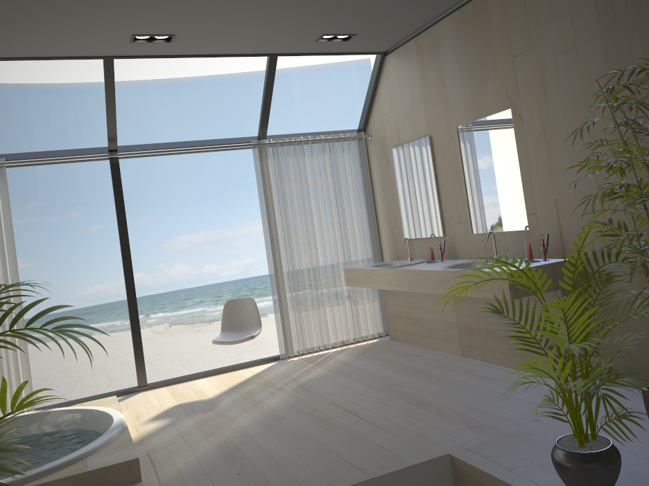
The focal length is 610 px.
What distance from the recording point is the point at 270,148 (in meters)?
5.81

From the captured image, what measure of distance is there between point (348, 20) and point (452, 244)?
201 centimetres

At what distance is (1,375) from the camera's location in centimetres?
491

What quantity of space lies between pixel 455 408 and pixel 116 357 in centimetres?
1283

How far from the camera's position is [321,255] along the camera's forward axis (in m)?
6.00

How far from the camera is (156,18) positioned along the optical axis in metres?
4.08

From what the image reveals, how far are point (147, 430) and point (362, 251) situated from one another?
274 cm

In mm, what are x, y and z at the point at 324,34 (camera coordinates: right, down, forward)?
(-3, -1697, 4914)

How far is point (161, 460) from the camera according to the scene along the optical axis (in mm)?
3596

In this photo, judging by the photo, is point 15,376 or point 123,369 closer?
point 15,376

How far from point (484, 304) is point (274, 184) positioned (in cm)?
228

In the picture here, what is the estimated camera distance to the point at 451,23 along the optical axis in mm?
4729

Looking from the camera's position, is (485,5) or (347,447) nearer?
(347,447)

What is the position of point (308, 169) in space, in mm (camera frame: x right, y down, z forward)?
(-160, -724, 5985)

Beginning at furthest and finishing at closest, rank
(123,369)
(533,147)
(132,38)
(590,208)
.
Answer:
(123,369)
(132,38)
(533,147)
(590,208)

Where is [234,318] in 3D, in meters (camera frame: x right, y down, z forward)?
(-0.79, 0.66, 5.46)

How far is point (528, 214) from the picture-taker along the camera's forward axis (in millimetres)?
4274

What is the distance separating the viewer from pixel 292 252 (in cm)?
586

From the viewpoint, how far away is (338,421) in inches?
151

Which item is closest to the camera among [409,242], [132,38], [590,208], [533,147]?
[590,208]

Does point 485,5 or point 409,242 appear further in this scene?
point 409,242

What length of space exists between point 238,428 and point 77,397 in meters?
12.2

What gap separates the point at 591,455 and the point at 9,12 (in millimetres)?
3898
